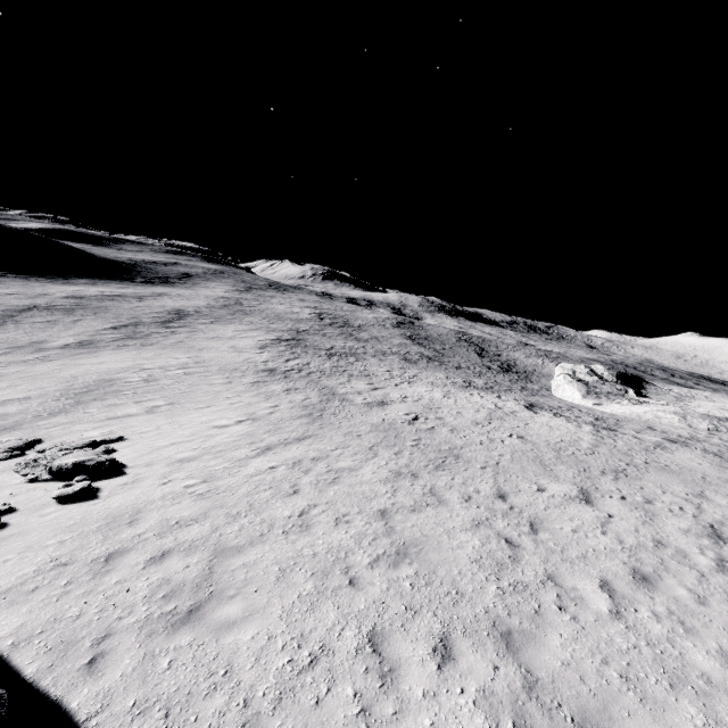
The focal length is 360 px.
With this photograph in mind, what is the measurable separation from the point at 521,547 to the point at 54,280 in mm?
95004

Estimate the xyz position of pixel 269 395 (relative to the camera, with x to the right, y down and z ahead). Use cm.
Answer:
(-656, 216, 2514)

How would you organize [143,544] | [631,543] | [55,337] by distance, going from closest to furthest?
[143,544] < [631,543] < [55,337]

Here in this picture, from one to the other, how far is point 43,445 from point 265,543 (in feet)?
44.0

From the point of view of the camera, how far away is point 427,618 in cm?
631

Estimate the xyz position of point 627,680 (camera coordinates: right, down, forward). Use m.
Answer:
(3.89, 4.68, 5.38)

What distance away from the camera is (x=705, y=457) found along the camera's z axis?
18750 mm

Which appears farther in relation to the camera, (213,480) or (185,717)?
(213,480)

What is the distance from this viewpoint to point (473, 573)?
7.56m

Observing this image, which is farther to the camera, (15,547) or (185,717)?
(15,547)

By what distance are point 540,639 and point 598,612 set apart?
5.20ft

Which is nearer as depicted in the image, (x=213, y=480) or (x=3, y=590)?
(x=3, y=590)

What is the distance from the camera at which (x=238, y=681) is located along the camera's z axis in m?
5.11

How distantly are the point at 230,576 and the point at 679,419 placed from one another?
41.5 meters

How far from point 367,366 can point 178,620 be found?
37559mm

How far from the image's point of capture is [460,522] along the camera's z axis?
9602 mm

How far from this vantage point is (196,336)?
158ft

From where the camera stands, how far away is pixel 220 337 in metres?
49.3

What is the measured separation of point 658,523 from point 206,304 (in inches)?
2999

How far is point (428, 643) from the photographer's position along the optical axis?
582 cm

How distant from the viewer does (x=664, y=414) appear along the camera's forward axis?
1369 inches

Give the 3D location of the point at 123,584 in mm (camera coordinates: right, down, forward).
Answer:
(-4585, 4195, 6938)

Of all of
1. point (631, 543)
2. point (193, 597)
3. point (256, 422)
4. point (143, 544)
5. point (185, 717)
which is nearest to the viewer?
point (185, 717)
